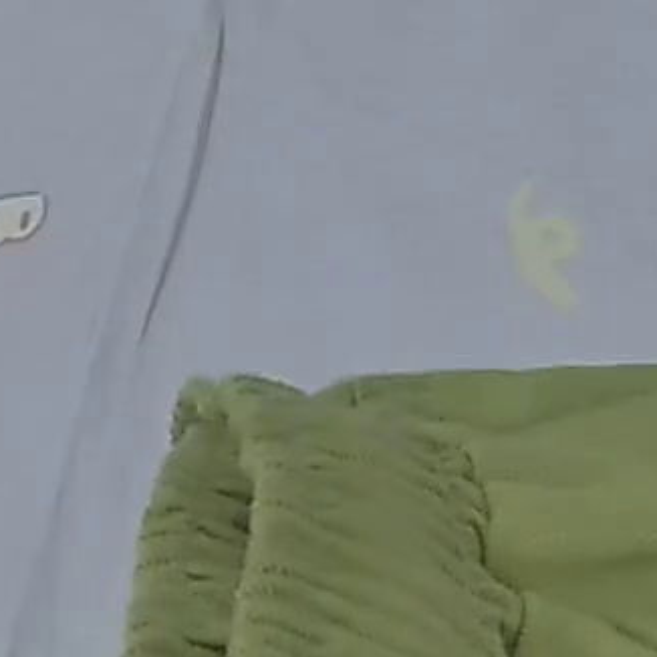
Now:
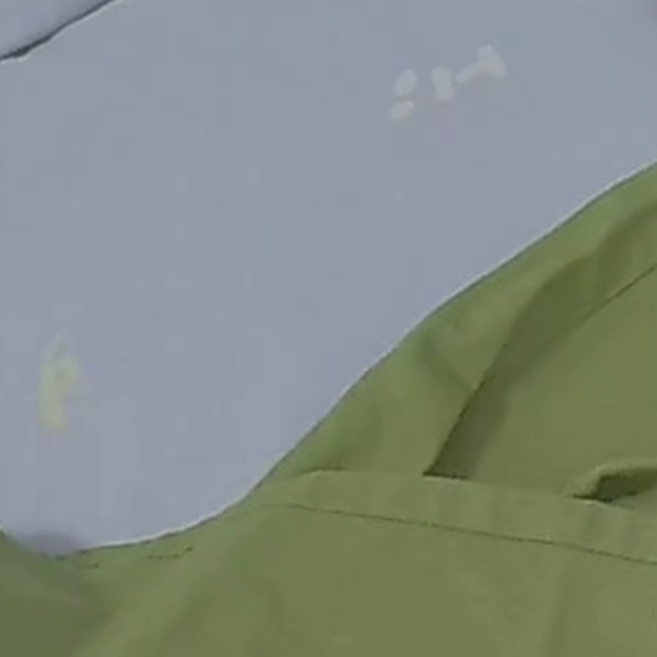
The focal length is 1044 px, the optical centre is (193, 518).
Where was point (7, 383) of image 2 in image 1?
[450, 234]
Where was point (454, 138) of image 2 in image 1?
out of view
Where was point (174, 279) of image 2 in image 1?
out of view
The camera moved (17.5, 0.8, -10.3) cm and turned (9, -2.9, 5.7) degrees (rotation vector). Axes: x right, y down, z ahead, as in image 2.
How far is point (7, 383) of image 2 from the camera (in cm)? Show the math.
Match in image 1: (450, 234)
Lens distortion: too large to triangulate
Depth by eye ≈ 44.3 cm
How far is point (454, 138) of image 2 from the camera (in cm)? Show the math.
Match in image 1: out of view, so can't triangulate
Depth by eye ≈ 37.5 cm
